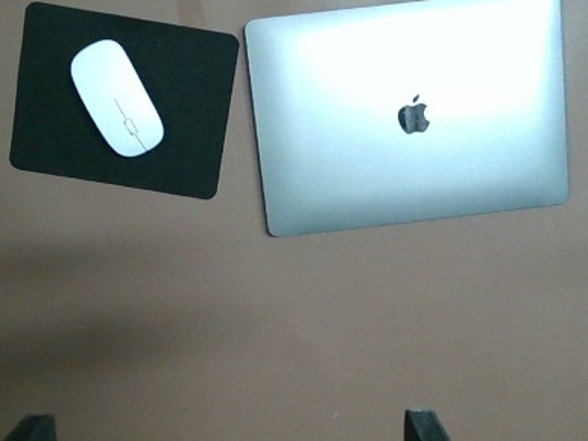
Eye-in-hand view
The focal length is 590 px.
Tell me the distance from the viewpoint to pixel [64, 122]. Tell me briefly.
Pixel [64, 122] appears at a camera distance of 22.3 inches.
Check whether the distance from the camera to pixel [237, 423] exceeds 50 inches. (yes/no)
No
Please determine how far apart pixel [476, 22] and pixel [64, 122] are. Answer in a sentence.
Measured in 3D, the distance from pixel [476, 22] to pixel [64, 122] is 16.2 inches.
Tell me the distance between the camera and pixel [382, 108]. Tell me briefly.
The photo places pixel [382, 108] at a depth of 22.6 inches.
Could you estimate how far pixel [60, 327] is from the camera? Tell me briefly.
In camera coordinates, pixel [60, 327] has a depth of 23.7 inches.
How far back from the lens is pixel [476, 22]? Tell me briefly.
The camera sees pixel [476, 22] at a depth of 22.2 inches.
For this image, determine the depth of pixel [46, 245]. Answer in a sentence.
In this image, the depth of pixel [46, 245] is roughly 23.1 inches.
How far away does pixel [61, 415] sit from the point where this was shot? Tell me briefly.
The z-distance from the camera to pixel [61, 415] is 24.4 inches.
